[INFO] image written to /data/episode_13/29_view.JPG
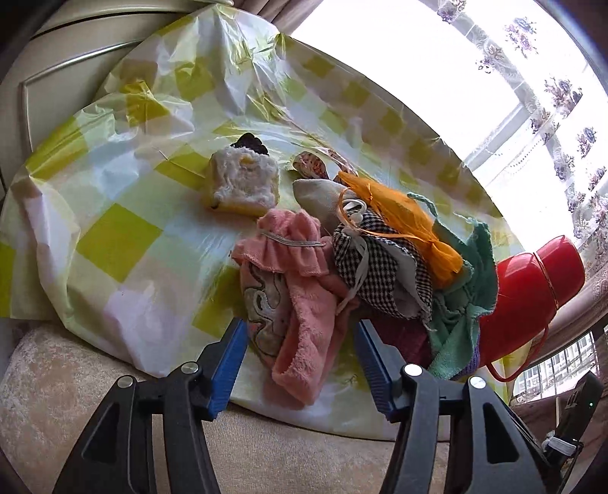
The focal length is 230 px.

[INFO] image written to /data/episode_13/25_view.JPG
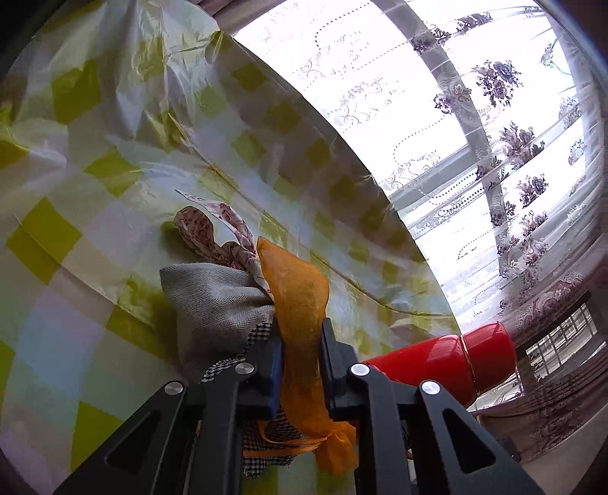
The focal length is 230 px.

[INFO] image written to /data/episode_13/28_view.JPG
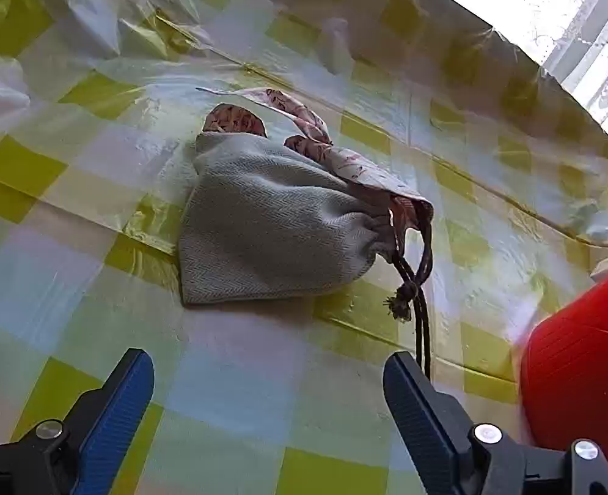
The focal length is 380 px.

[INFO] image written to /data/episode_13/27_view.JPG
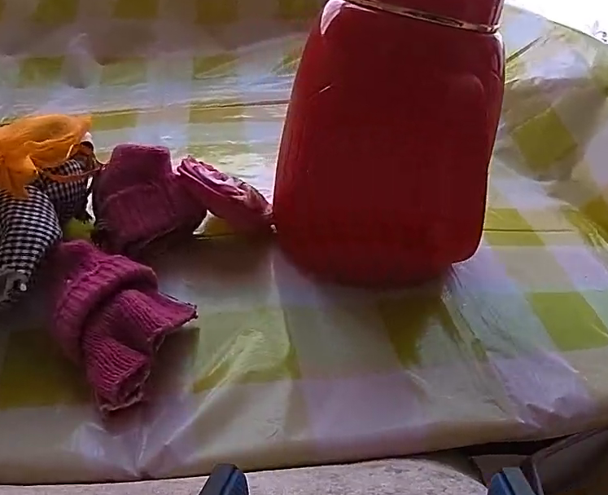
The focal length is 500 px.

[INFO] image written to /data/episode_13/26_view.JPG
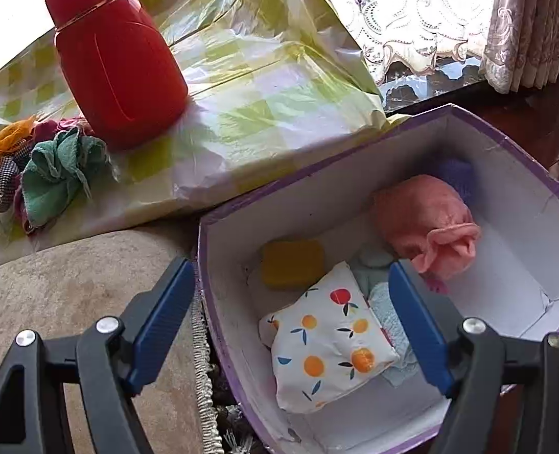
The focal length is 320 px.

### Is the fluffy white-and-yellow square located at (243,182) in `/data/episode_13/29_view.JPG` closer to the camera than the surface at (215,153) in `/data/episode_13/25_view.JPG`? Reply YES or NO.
YES

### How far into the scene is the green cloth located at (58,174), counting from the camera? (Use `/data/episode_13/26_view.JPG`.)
about 27.9 centimetres

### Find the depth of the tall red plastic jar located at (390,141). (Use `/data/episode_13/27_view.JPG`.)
about 25.9 centimetres

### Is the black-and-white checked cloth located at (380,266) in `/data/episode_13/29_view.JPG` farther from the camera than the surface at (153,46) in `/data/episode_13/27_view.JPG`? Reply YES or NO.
NO

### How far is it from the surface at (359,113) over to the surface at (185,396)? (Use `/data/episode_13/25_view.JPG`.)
about 62.4 centimetres

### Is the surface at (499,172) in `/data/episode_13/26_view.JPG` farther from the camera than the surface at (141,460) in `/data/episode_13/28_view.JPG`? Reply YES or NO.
YES

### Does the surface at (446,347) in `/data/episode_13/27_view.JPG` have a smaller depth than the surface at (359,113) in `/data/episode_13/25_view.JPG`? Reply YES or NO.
YES

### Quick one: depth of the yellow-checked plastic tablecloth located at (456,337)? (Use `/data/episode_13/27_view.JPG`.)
about 28.9 centimetres

